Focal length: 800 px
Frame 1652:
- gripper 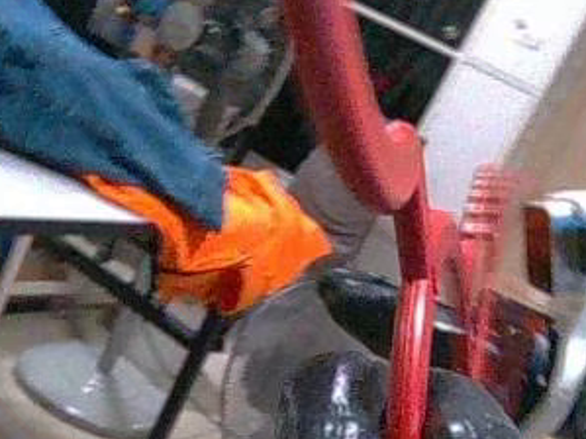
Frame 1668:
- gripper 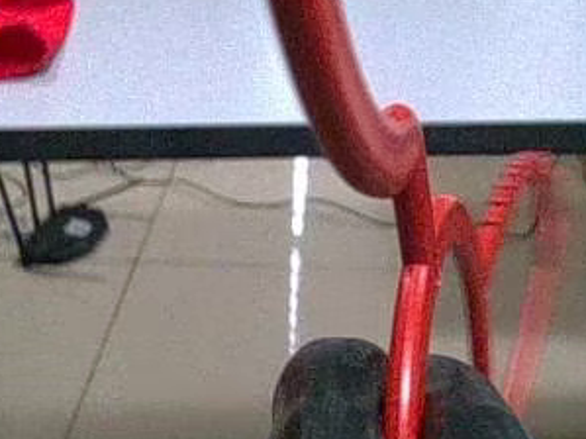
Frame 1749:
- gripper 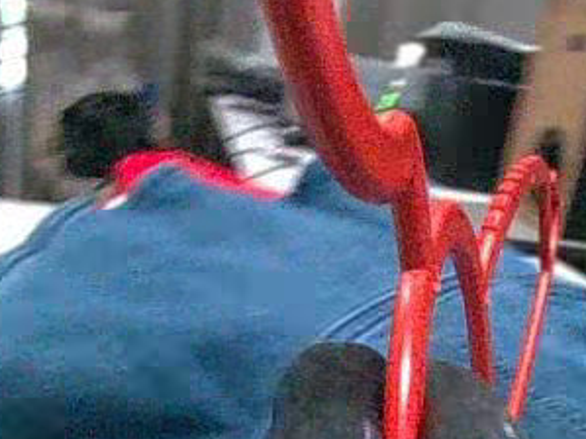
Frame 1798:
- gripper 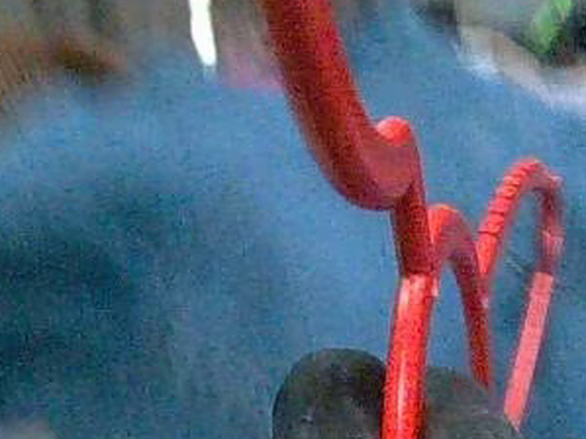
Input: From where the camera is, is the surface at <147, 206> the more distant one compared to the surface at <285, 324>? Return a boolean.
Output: true
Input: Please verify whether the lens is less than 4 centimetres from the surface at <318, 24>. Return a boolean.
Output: false
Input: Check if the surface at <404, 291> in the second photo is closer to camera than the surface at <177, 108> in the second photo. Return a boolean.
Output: true
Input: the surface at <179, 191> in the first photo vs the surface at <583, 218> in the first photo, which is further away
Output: The farther one is the surface at <179, 191> in the first photo.
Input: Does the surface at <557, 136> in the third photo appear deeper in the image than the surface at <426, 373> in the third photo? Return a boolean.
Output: true
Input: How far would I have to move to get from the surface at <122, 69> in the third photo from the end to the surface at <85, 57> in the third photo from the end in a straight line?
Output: About 4.0 centimetres apart.
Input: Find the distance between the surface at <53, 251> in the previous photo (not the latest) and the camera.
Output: The camera is 29.5 centimetres from the surface at <53, 251> in the previous photo (not the latest).
